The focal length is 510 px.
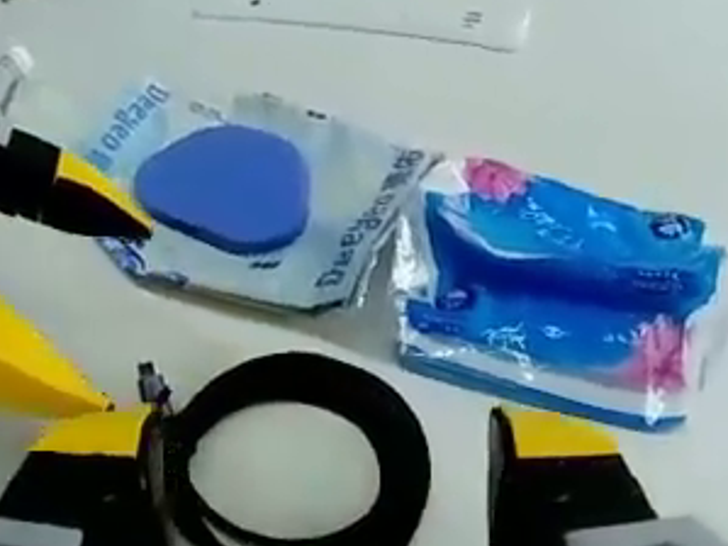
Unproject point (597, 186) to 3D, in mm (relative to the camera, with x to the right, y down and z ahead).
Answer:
(124, -41, 249)

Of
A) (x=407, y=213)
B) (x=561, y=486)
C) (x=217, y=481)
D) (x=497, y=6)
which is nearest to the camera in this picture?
(x=561, y=486)

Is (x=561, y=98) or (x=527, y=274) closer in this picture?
(x=527, y=274)

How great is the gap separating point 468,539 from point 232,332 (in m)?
0.134

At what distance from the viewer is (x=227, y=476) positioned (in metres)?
0.189

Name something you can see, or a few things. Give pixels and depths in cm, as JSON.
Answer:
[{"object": "tissue pack", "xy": [568, 291], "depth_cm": 19.7}]

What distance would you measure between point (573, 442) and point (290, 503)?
0.400 feet

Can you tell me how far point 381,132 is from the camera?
0.953ft

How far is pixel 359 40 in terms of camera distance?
35.1 cm

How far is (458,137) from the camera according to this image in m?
0.281

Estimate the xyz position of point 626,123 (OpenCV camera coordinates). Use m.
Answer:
(0.161, -0.083, 0.272)

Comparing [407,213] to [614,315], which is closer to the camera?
[614,315]

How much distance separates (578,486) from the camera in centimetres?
8.1

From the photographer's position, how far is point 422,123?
291 mm

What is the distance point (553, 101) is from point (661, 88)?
84 millimetres

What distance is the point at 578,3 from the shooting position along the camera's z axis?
35.4cm

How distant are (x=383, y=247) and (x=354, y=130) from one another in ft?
0.276

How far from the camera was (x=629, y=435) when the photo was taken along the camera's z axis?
17.9 cm
